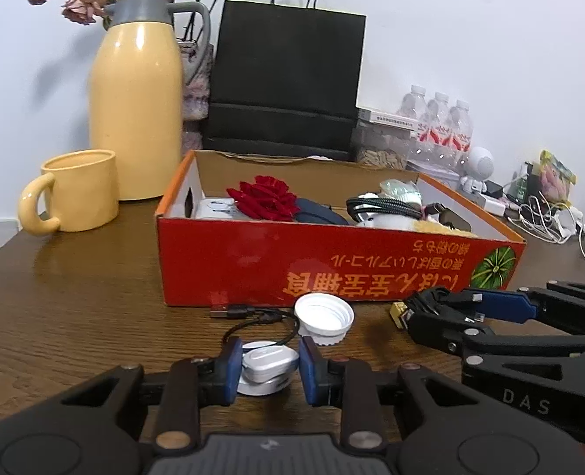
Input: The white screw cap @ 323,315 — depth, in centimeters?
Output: Roughly 21.6 cm.
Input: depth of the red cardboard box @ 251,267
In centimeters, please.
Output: Roughly 21.7 cm.
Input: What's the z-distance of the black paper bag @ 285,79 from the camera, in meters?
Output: Roughly 0.520 m.
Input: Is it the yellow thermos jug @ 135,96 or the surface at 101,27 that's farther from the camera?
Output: The surface at 101,27.
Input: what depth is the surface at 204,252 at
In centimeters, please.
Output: Roughly 20.5 cm.
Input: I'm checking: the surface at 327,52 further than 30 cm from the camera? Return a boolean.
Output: True
